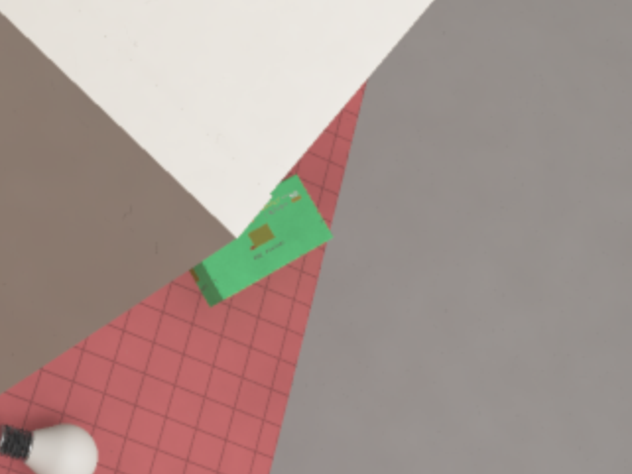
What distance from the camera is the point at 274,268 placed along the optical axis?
85.9 centimetres

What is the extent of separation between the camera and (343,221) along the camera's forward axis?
1.932m

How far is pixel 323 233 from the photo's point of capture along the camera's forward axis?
0.880 meters

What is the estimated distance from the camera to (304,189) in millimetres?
882

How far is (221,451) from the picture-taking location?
2.747ft

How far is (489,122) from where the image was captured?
208.1 cm

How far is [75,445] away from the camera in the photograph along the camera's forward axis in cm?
76.5
